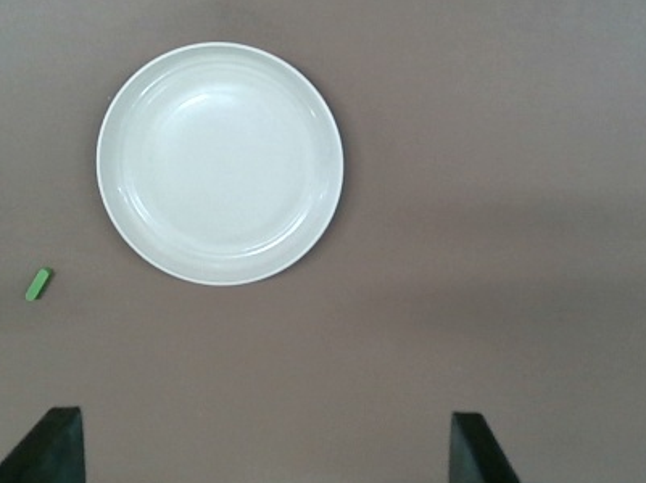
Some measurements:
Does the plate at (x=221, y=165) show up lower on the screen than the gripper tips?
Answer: no
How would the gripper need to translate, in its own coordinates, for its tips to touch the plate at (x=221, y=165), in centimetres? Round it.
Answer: left: 6, up: 5, forward: 37
